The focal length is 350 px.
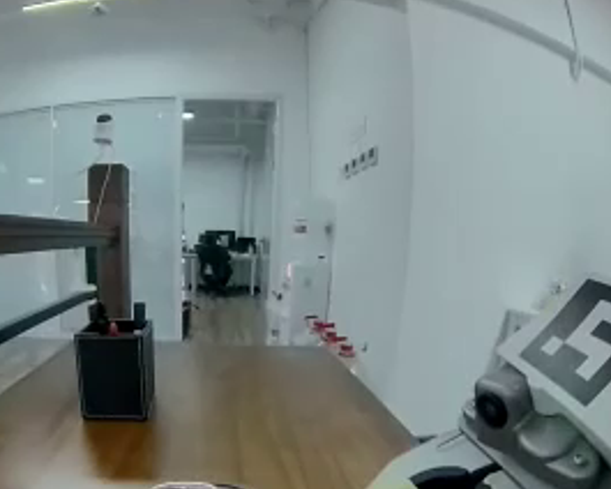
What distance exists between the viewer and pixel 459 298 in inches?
69.71

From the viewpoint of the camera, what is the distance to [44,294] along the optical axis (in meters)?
2.894

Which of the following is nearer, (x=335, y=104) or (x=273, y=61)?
(x=335, y=104)

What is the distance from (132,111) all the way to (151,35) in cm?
84.1

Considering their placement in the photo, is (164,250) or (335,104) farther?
(164,250)

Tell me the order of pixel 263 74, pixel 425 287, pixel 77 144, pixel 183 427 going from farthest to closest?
pixel 263 74
pixel 77 144
pixel 425 287
pixel 183 427

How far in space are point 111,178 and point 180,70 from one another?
2.546 metres

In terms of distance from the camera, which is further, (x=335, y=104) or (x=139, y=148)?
(x=139, y=148)

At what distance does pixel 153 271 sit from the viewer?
132.07 inches

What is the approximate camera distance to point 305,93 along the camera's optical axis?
12.329 feet

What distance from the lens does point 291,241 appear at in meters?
2.904

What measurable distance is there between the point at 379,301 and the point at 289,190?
203.3 cm

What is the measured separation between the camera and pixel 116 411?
1.186 ft

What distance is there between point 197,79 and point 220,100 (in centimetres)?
31.1

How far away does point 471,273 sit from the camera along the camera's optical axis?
1784 millimetres

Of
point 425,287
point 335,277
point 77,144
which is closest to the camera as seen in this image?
point 425,287

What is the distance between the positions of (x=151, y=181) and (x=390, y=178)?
2440 mm

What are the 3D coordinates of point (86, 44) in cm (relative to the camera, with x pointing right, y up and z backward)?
(-209.0, 220.2, -309.2)

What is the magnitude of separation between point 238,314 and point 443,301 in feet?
10.670

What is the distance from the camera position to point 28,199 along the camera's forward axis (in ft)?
9.727

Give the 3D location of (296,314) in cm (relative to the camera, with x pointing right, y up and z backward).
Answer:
(-6.5, -55.8, -277.6)

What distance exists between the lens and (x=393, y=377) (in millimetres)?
1705

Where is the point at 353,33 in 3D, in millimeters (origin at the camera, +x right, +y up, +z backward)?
(375, 1484, -2445)
